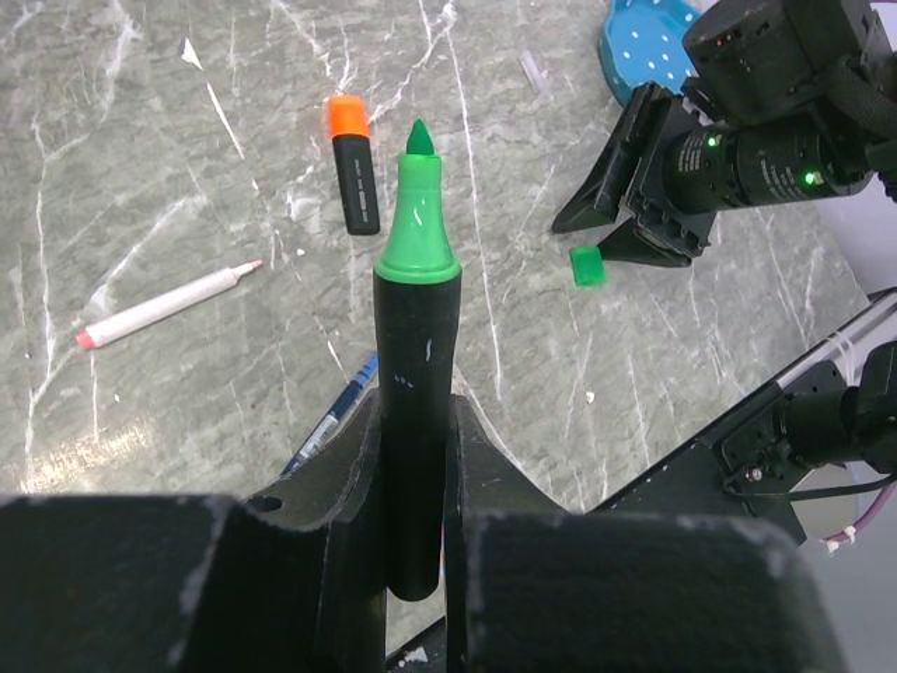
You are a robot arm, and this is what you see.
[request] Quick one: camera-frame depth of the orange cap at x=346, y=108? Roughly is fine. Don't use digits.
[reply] Forty centimetres.
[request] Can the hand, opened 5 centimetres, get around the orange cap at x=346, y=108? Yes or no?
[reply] Yes.
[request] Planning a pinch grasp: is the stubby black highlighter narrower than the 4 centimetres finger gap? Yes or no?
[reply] Yes.
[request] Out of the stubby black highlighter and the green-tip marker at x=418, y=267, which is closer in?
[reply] The green-tip marker.
